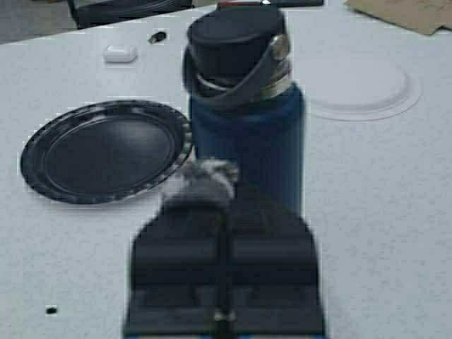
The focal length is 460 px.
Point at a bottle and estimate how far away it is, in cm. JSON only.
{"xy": [247, 102], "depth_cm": 28.6}
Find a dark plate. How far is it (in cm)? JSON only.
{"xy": [109, 151], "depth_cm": 57.0}
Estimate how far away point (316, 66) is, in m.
0.713
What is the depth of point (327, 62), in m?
0.722
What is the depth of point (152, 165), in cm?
54.5
